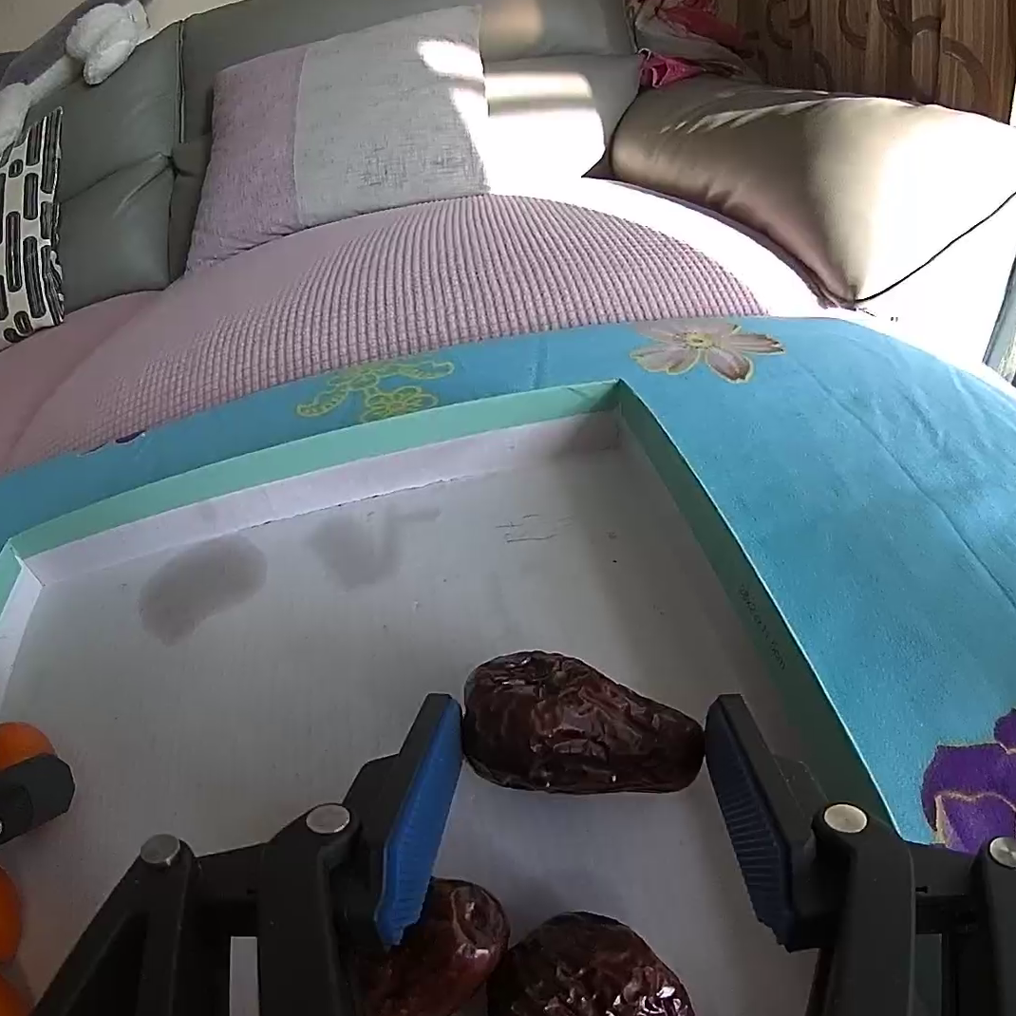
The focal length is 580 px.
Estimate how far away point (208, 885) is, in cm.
6.3
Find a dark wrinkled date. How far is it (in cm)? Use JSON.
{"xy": [451, 950], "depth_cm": 7.9}
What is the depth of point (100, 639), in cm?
16.8
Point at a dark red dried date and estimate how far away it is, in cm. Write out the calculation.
Position in the image: (546, 722)
Edge pixels: (576, 793), (589, 665)
Size in pixels = √((589 − 576)² + (793 − 665)²) = 129 px
Actual size ≈ 2.8 cm
Depth = focal length × actual size / size in pixels = 580 × 2.8 / 129 = 12.6 cm
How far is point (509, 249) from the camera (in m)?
0.397
